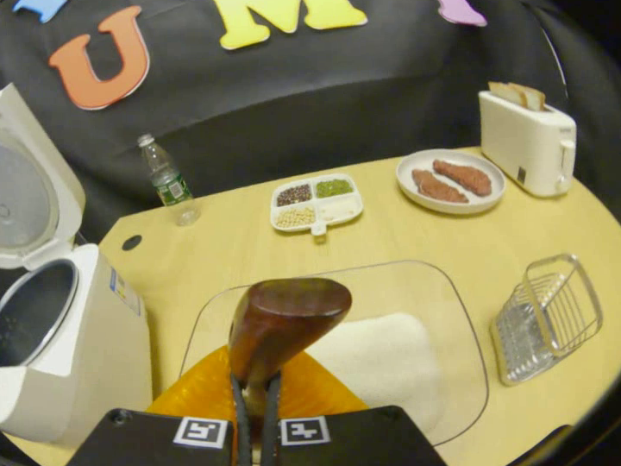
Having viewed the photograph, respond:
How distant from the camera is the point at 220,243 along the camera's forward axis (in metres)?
0.475

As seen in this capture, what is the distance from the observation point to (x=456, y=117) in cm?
61.0

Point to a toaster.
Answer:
(526,138)

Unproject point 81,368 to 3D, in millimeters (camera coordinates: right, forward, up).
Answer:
(-166, 132, -121)

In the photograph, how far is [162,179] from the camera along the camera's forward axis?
0.474m

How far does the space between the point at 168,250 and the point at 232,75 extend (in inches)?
18.35

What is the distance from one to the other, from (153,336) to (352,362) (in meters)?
0.272

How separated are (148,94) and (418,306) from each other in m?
0.728

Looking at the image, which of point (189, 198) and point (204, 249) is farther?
point (189, 198)

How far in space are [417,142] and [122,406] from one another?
2.603 feet

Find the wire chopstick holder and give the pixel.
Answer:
(548, 319)

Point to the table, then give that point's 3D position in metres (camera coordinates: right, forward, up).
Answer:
(234, 246), at (-0.129, 0.460, -0.026)

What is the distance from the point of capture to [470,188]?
1.400 feet

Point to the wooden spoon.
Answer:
[289,317]

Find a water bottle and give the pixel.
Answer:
[164, 177]

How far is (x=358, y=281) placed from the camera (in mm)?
346

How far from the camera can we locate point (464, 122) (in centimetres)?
61.7

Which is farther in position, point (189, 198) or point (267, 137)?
point (267, 137)

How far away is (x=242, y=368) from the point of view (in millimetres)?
91

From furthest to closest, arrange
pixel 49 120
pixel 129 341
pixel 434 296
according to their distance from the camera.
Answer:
pixel 49 120 → pixel 434 296 → pixel 129 341

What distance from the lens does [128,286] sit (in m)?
0.277

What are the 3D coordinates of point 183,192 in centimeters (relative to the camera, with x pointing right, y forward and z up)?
(-25.3, 51.5, 9.4)

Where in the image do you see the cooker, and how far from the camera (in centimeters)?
[60,349], 13.2 centimeters
